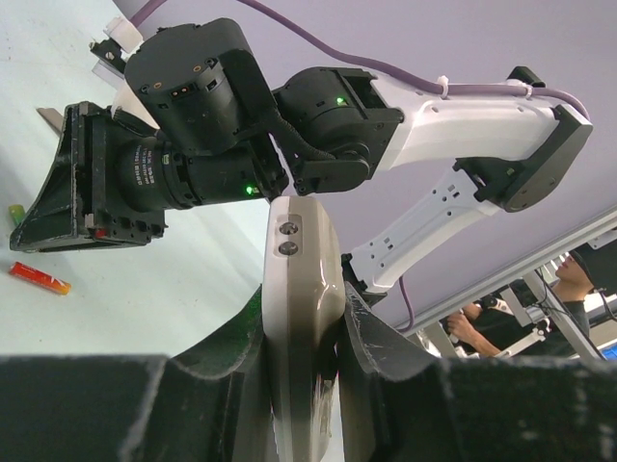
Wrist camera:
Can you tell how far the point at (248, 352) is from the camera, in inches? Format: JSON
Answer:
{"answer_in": 3}
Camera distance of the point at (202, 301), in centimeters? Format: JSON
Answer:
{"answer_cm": 45}
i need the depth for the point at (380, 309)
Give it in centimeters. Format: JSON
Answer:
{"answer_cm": 90}
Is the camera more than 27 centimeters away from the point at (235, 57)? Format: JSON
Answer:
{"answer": false}
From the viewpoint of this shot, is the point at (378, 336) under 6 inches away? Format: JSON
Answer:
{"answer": true}
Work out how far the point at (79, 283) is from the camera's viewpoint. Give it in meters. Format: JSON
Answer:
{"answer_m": 0.33}
